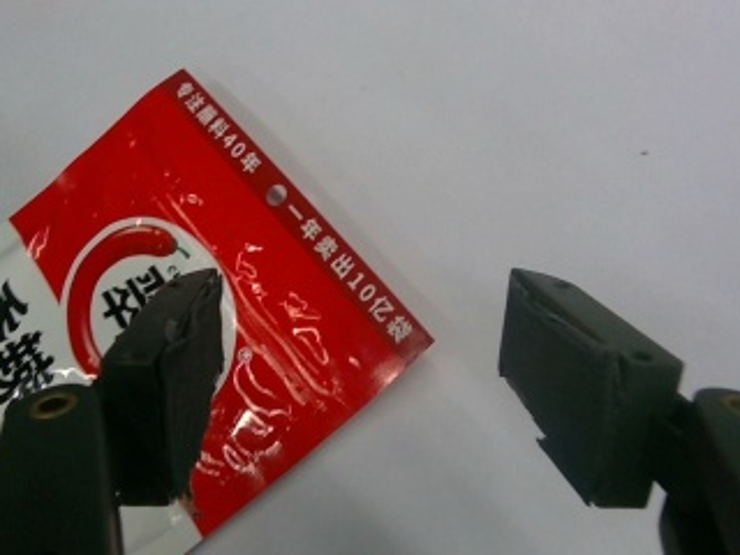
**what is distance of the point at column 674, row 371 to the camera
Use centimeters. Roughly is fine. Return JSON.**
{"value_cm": 7}

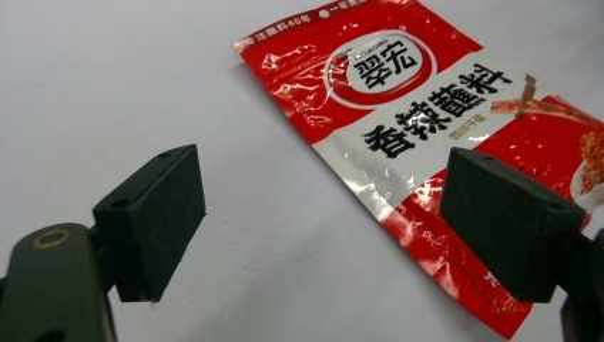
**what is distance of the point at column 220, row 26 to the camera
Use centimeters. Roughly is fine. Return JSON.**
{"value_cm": 26}

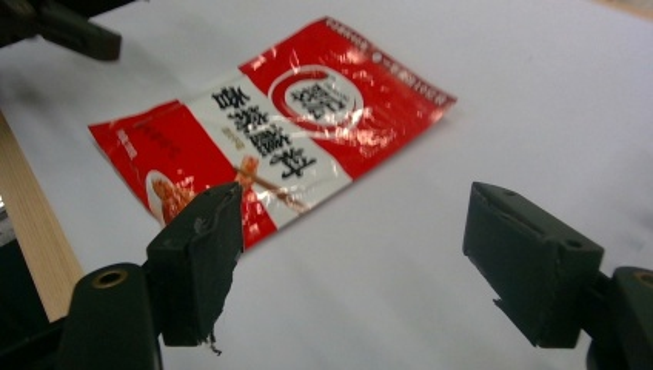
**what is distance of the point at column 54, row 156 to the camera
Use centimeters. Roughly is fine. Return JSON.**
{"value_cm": 25}

